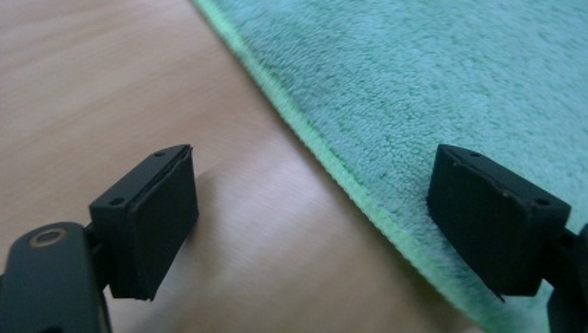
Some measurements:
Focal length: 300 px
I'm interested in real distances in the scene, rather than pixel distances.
How far do you reckon pixel <296, 304> is from pixel <161, 25>? Tell me briefly. Answer: About 141 mm.
So how far away from us is pixel <386, 24> in this picture? Tell me briefly. Answer: Roughly 147 mm from the viewpoint.
what depth is pixel <296, 304> at
Tell me briefly. Answer: Roughly 104 mm.
